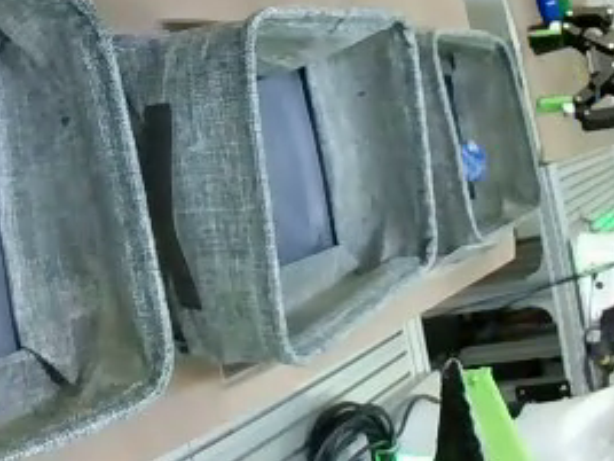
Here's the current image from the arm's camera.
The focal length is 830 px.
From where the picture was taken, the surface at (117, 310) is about 45 centimeters away.
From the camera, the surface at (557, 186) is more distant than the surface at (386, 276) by 129 centimeters.
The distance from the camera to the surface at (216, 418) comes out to 58 centimeters.
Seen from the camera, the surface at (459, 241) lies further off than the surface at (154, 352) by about 39 centimeters.
